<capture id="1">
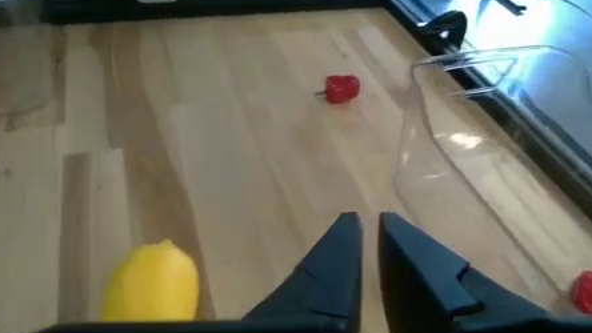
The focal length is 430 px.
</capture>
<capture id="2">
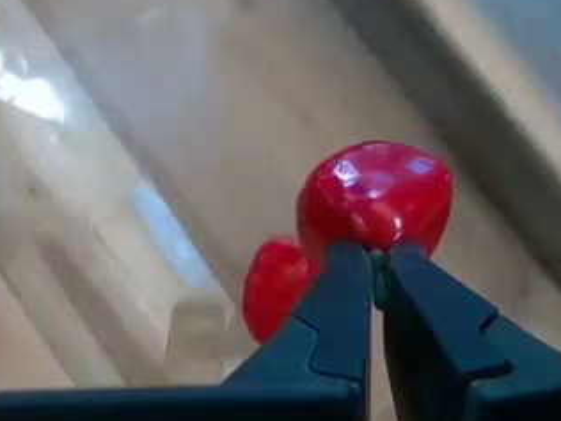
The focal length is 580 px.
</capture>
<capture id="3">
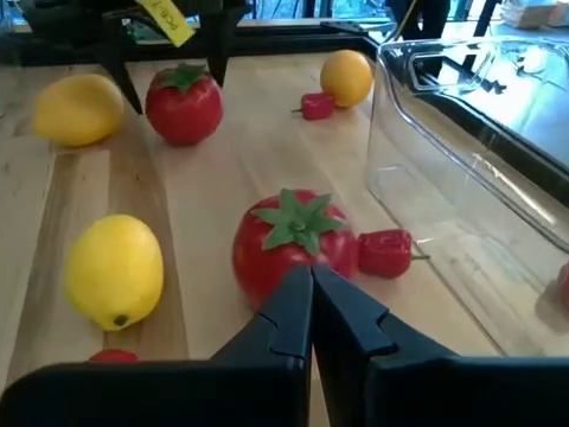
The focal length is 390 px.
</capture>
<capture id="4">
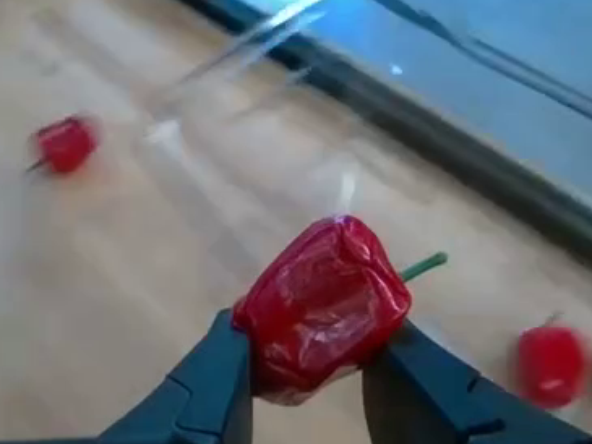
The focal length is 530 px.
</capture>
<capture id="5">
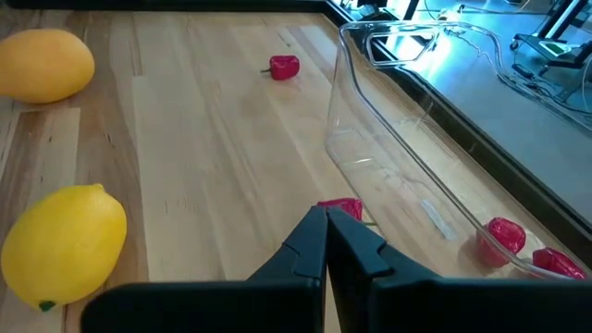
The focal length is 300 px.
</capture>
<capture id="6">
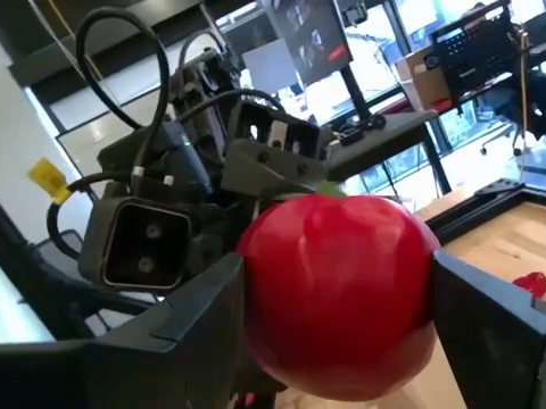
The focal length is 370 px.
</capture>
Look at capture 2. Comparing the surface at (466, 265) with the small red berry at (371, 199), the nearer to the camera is the small red berry at (371, 199).
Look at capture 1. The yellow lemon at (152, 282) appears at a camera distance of 24.2 cm.
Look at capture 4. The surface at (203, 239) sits 28.4 cm from the camera.
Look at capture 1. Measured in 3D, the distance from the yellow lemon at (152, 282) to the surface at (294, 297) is 19.8 cm.
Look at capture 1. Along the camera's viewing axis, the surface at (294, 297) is 6.4 cm out.
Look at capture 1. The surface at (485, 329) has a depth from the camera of 5.1 cm.
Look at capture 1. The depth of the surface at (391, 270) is 8.8 cm.
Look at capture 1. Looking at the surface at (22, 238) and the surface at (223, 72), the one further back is the surface at (223, 72).
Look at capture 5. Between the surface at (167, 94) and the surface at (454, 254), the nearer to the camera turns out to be the surface at (454, 254).
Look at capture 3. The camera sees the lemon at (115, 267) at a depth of 19.3 cm.
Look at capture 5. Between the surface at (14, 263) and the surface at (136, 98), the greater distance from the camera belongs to the surface at (136, 98).
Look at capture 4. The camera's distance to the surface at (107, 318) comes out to 25.3 cm.
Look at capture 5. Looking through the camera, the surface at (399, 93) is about 39.0 cm away.
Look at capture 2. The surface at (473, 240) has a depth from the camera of 20.4 cm.
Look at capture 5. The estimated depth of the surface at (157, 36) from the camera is 38.9 cm.
